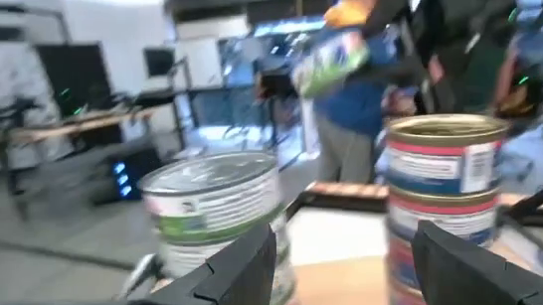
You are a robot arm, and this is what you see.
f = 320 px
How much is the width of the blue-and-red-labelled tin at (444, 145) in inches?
2.8 in.
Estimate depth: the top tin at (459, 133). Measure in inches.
8.2 in.
